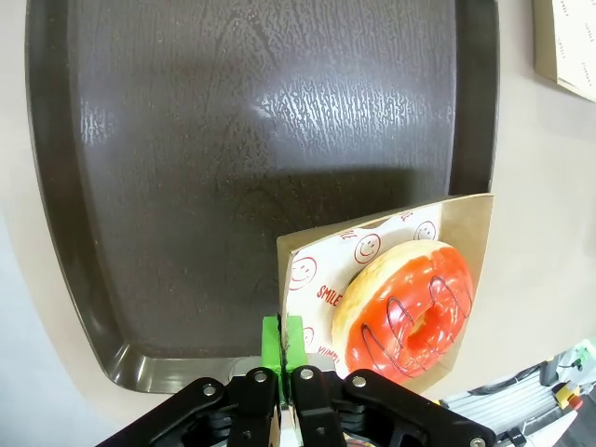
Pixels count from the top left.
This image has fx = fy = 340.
In camera coordinates, the paper-lined cardboard box at (470,223) has a depth of 7.0 inches.
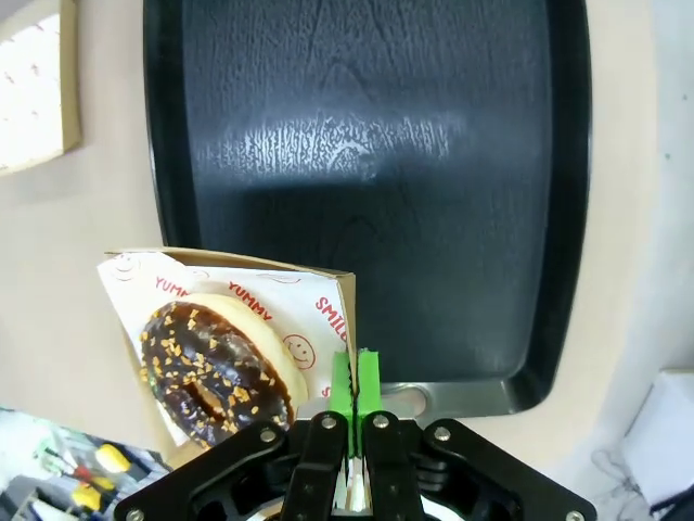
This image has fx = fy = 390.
In camera coordinates, point (278,464) has a depth of 3.6 inches.
